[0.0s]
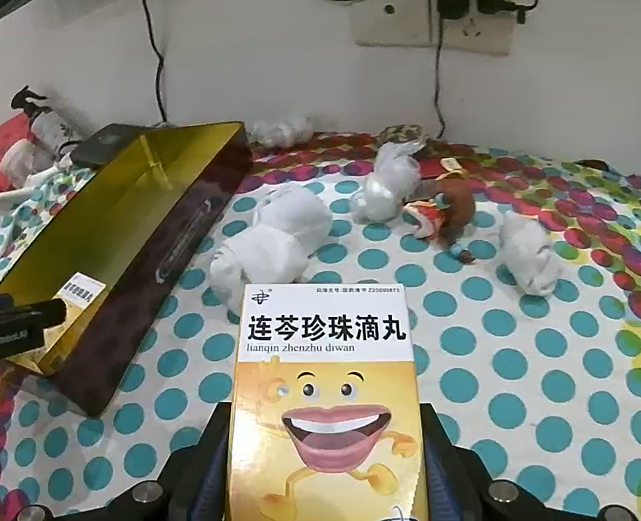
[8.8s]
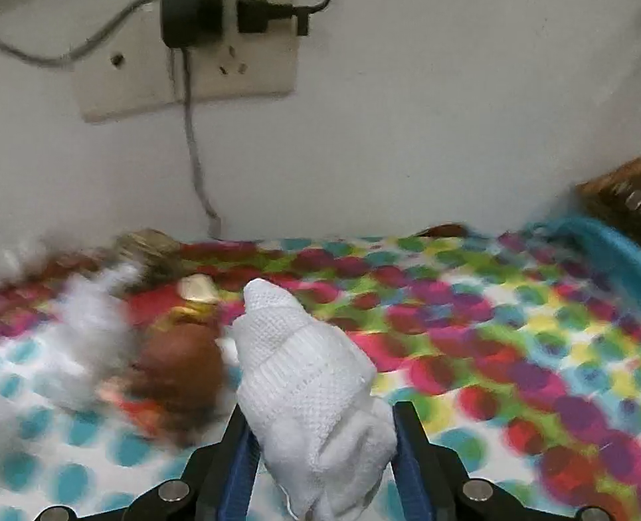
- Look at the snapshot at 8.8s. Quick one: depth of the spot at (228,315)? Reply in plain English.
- About 25.1 cm.
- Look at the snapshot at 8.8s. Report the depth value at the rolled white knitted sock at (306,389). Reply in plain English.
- About 9.3 cm.
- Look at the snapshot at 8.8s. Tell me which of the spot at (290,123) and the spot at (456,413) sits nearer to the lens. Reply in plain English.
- The spot at (456,413) is the nearer one.
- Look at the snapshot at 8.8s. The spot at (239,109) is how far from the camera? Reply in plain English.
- The camera is 28.5 cm from the spot at (239,109).
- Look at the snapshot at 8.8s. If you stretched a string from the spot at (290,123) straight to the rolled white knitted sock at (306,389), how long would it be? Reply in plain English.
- About 24.0 cm.
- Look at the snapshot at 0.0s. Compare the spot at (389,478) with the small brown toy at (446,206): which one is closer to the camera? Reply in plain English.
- The spot at (389,478), by the look of it.
